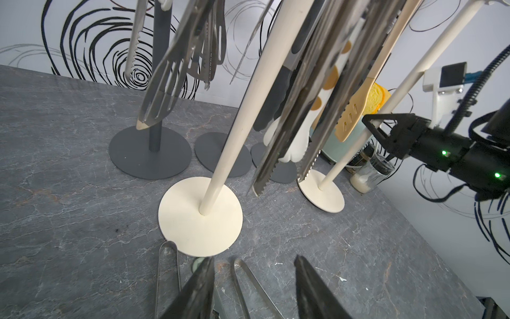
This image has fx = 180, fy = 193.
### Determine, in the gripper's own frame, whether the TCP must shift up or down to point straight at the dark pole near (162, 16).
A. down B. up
B

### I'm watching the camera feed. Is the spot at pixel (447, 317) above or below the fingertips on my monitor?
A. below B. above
A

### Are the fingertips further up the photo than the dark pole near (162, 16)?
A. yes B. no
B

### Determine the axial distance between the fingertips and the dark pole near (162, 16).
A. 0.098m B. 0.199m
B

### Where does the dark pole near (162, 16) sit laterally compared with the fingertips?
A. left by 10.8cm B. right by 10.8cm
A

